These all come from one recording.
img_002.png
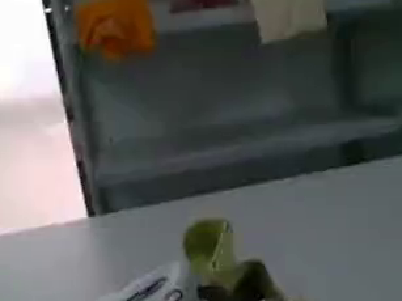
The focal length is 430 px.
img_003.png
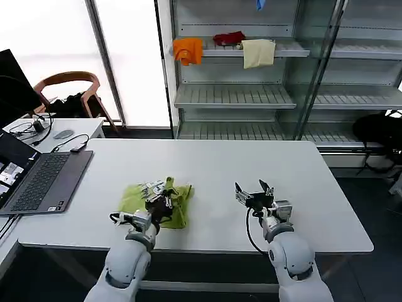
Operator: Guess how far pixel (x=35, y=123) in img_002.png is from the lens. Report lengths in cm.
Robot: 164 cm
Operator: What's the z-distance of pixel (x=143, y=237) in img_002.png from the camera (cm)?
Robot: 50 cm
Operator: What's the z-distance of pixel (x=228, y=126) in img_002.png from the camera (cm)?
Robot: 148 cm
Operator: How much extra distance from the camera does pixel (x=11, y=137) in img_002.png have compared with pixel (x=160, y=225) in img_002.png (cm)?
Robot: 111 cm
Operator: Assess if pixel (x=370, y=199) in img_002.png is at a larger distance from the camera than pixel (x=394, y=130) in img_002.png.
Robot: nope
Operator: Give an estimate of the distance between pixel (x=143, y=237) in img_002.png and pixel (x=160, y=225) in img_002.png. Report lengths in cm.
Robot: 4 cm
